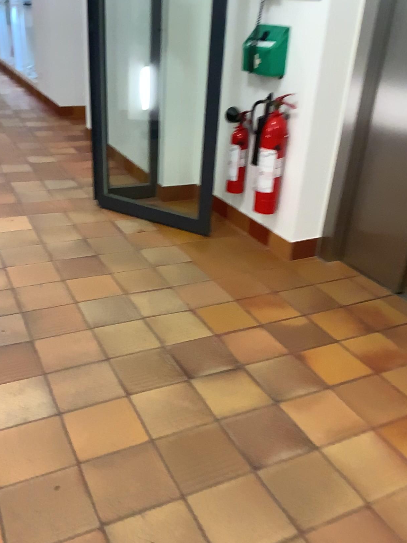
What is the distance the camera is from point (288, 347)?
2.33 metres

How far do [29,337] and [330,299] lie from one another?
58.9 inches

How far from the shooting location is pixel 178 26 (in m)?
3.46

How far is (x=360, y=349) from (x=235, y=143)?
1590mm

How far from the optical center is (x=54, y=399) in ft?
6.32

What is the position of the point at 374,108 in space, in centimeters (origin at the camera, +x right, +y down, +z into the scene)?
(89, -85, 278)

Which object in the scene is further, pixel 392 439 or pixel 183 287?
pixel 183 287

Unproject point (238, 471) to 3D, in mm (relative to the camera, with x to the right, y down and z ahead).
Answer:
(111, 638, 1676)

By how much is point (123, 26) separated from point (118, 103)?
0.67 meters

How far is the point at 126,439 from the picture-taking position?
1.77 metres

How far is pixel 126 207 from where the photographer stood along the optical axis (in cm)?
371

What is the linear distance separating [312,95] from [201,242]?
107 cm

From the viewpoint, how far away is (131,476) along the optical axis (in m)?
1.63

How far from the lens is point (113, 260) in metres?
3.01

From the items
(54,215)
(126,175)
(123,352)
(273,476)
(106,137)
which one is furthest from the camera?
(106,137)

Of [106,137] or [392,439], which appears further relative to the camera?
[106,137]

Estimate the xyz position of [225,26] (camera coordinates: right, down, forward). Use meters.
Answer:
(0.13, -1.42, 3.10)

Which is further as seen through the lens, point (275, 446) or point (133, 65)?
point (133, 65)

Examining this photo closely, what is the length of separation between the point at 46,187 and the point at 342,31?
7.92 feet

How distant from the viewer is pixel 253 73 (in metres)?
3.10

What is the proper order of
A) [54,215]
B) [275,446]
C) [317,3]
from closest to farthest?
[275,446] → [317,3] → [54,215]

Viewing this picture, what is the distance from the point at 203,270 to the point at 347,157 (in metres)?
1.01

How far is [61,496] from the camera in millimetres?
1547
